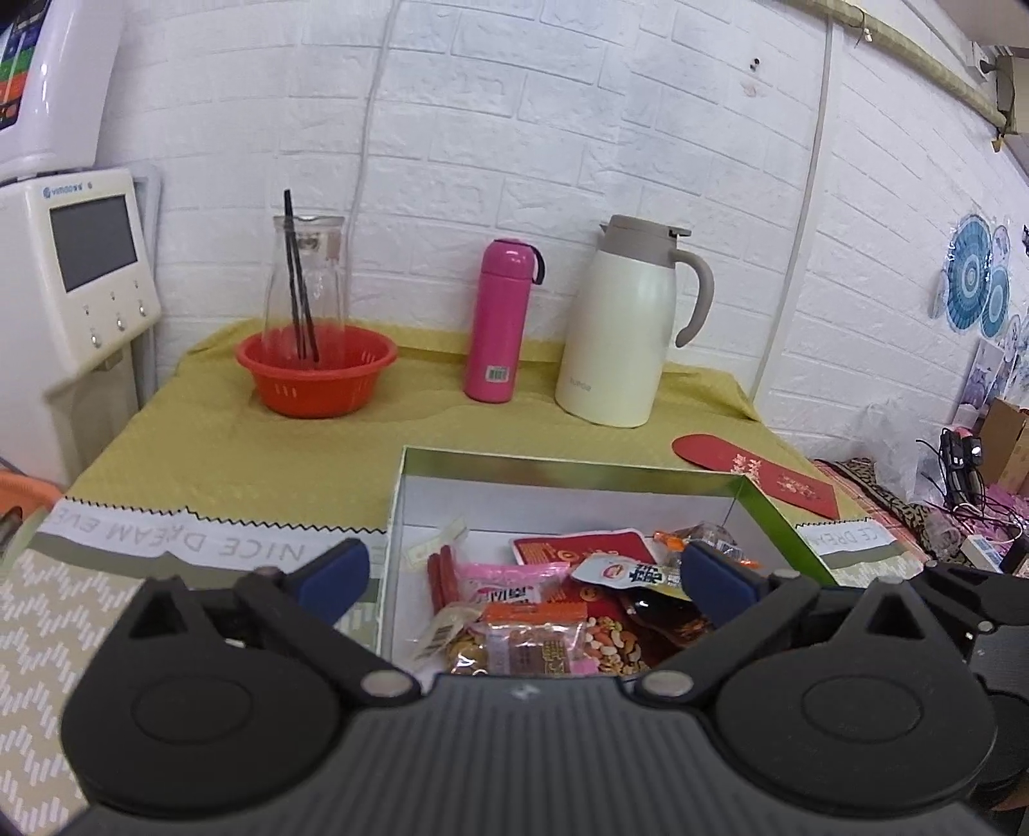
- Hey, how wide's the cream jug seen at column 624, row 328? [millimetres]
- It's about 152 millimetres across.
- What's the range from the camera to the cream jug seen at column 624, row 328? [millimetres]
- It's 559 millimetres away.
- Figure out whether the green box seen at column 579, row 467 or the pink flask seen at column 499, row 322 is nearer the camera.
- It's the green box.
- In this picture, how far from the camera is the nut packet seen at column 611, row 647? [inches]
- Close to 9.8 inches.
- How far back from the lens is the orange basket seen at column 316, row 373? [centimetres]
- Around 42.7 centimetres.
